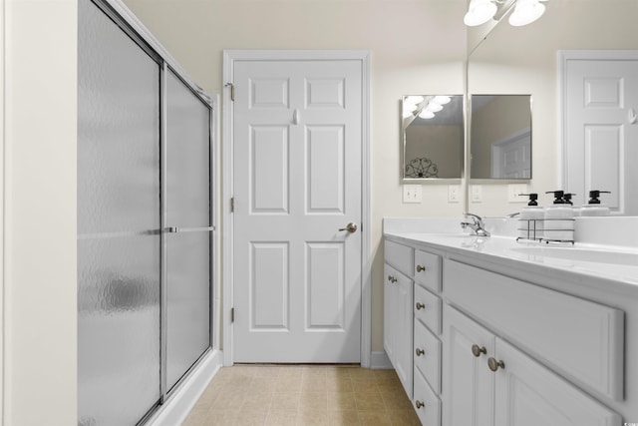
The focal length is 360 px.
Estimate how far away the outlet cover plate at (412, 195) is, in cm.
223.6
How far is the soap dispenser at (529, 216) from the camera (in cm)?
147.8
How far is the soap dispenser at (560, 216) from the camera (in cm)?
132.9
